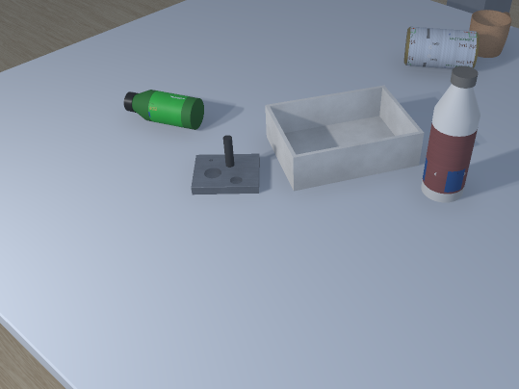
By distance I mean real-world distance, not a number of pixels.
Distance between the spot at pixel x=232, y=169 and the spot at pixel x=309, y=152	12 cm
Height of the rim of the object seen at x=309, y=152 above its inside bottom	5 cm
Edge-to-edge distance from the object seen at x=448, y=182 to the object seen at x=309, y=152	3 cm
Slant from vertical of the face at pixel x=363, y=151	0°
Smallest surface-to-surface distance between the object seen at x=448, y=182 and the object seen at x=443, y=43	29 cm
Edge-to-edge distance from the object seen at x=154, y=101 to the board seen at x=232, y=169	7 cm
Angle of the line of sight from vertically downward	50°
